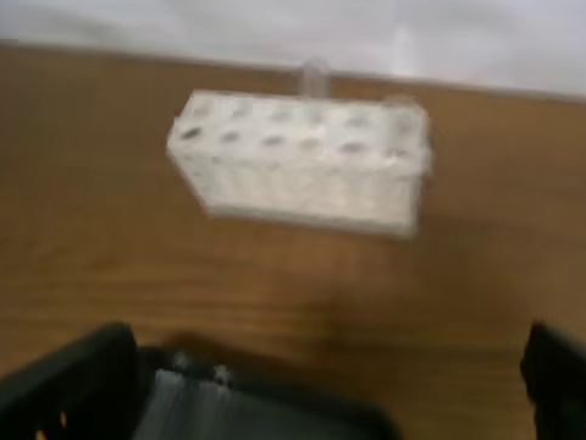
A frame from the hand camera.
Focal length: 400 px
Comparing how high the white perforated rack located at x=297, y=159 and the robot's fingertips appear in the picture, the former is higher.
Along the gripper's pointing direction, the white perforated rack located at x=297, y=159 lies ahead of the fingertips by 18.5 cm.
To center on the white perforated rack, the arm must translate left.
